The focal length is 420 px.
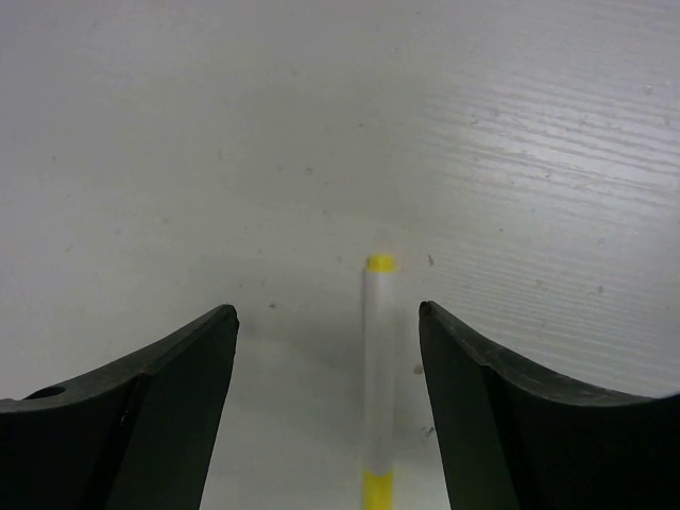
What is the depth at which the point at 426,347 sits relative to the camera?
0.139 metres

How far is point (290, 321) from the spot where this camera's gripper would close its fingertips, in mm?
46

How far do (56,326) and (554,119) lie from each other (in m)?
0.254

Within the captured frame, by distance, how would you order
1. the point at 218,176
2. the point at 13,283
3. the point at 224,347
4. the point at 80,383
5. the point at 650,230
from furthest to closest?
the point at 13,283 → the point at 218,176 → the point at 650,230 → the point at 224,347 → the point at 80,383

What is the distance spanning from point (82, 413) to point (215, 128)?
6.23 inches

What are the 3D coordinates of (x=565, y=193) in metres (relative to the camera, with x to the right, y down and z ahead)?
(0.091, -0.026, 0.169)

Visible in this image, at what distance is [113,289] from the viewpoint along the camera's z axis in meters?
0.207

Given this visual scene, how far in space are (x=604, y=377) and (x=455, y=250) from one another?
0.078 meters

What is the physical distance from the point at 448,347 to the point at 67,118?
215 millimetres

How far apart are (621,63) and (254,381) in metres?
0.204

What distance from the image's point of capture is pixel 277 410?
19.3 cm

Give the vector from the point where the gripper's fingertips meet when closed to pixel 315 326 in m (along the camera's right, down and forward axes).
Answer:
(-0.007, 0.012, 0.040)

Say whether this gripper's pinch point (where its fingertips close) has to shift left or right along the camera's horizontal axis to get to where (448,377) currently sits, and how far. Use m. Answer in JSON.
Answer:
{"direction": "right", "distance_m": 0.033}

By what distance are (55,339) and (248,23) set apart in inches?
7.22

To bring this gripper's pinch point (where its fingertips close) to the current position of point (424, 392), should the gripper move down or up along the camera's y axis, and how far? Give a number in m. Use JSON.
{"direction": "down", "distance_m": 0.039}

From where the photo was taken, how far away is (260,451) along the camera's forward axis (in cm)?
19.5

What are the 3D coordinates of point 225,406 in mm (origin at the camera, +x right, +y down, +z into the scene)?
(-55, 70, 198)

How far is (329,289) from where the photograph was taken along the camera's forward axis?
0.614ft

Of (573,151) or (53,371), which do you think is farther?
(53,371)

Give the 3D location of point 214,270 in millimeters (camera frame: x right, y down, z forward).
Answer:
(-60, 6, 197)

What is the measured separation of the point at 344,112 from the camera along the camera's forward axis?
18.4 cm

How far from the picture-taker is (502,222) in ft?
0.569

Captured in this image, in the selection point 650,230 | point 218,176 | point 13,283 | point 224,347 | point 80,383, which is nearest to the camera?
point 80,383

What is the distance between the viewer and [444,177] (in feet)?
0.581

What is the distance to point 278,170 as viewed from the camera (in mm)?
190

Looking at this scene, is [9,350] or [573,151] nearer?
[573,151]
